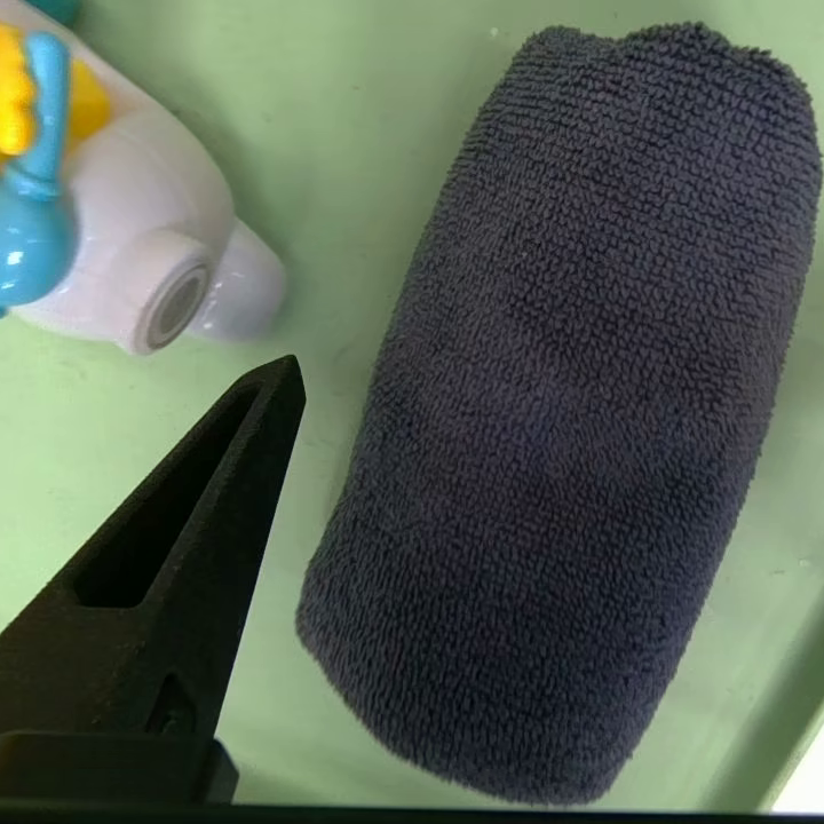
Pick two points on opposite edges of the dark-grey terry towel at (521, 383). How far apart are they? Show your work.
Physical size ≈ 6.1 cm
Opposite edges: (386, 337), (753, 464)
Size in pixels = sqrt((753 - 386)^2 + (464 - 337)^2) = 388 px
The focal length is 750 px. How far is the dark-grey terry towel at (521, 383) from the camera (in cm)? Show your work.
Depth = focal length * physical size / size in pixels = 750 * 6.1 / 388 = 11.8 cm
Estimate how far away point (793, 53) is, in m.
0.135
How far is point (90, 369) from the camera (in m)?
0.162
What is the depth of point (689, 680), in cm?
16.9
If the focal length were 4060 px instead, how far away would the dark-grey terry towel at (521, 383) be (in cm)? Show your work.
Depth = focal length * physical size / size in pixels = 4060 * 6.1 / 388 = 63.8 cm
